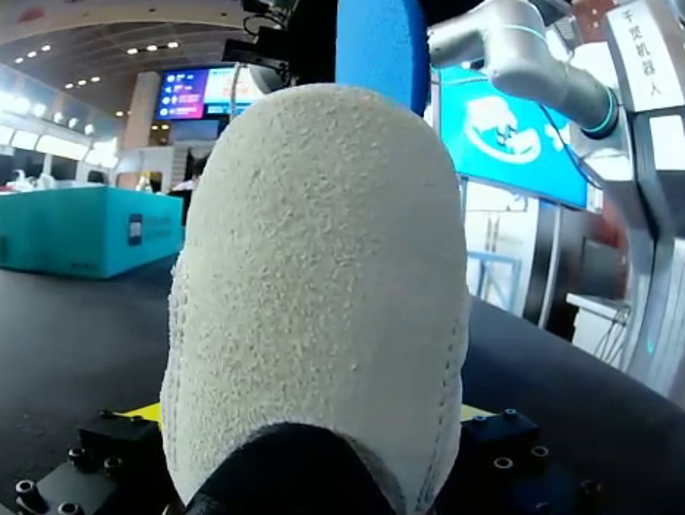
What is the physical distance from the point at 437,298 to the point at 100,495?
3.20 inches

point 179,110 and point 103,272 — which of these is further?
point 179,110

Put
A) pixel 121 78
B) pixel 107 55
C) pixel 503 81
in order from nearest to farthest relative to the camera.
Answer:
pixel 503 81 < pixel 107 55 < pixel 121 78

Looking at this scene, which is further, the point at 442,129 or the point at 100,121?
the point at 100,121

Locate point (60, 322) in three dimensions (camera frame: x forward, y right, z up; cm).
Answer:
(19.7, -26.3, -5.6)

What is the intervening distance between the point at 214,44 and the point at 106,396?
7.692 m

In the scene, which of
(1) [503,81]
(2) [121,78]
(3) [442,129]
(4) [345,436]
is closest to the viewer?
(4) [345,436]

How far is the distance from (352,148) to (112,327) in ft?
0.896

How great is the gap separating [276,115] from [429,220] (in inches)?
1.49

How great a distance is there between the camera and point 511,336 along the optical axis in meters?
0.341

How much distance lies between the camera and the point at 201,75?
587.0cm

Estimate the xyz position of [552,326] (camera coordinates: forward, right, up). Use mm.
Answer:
(1701, 1420, -424)

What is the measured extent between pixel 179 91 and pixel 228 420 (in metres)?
7.863

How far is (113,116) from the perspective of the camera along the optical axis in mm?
5065

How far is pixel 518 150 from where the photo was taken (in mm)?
1480

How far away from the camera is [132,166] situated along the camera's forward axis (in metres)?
5.194

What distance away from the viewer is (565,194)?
1.509 metres

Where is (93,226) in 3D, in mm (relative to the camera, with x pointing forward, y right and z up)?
(342, -357, 53)

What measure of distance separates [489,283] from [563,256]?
141.9 centimetres

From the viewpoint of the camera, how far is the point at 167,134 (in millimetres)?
5753

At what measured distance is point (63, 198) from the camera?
322mm

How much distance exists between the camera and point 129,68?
4914mm

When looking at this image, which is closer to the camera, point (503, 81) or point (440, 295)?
point (440, 295)
